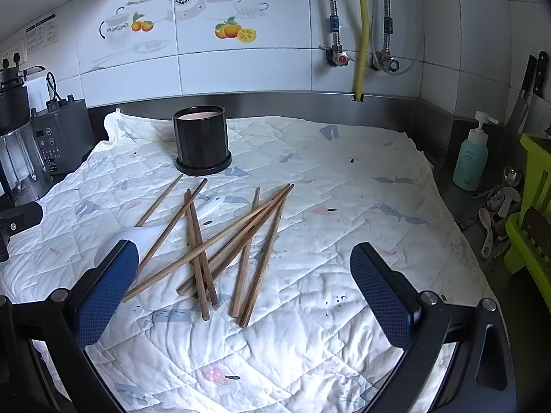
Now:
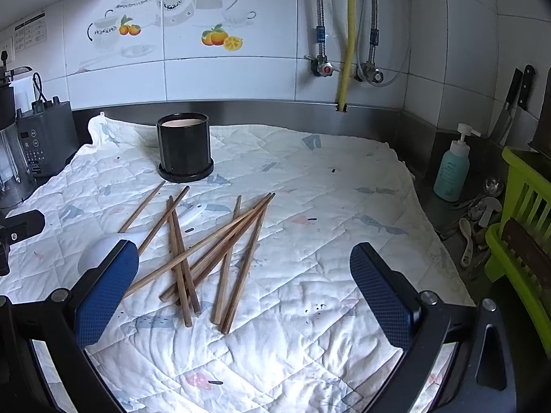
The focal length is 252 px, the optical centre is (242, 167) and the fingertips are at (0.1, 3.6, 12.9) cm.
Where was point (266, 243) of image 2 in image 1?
[286, 234]
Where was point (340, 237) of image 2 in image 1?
[360, 227]
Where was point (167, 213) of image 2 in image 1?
[185, 206]
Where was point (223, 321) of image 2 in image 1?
[241, 314]
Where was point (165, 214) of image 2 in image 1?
[183, 207]
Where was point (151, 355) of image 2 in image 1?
[167, 349]
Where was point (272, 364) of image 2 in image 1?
[290, 358]
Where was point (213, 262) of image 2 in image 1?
[231, 254]
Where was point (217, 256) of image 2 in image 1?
[236, 248]
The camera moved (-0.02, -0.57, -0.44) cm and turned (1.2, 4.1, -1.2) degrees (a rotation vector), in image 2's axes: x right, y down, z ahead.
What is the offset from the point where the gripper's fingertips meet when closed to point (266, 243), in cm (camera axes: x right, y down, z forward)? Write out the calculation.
Same point in image 1: (286, 234)
Lens distortion: small
Corrected for the turn = (286, 234) rotated by (-1.2, -4.1, 1.2) degrees = (266, 240)
Disparity in y = 240 - 243 = -3 px, too small to triangulate
Estimated depth ≈ 31.7 cm
Right of the camera ≈ 3.1 cm
Down from the camera ≈ 9.8 cm
From the fingertips = (right, down, depth) - fingertips = (3.1, 9.8, 31.7) - (0.1, 3.6, 12.9) = (3.0, 6.2, 18.8) cm
Is that point where the fingertips would close? no
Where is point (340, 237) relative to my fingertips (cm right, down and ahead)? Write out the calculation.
Same point in image 1: (360, 227)
Lens distortion: too large to triangulate
Estimated depth ≈ 31.9 cm
Right of the camera ≈ 13.4 cm
Down from the camera ≈ 9.5 cm
From the fingertips = (right, down, depth) - fingertips = (13.4, 9.5, 31.9) - (0.1, 3.6, 12.9) = (13.3, 5.9, 19.0) cm
Is that point where the fingertips would close? no
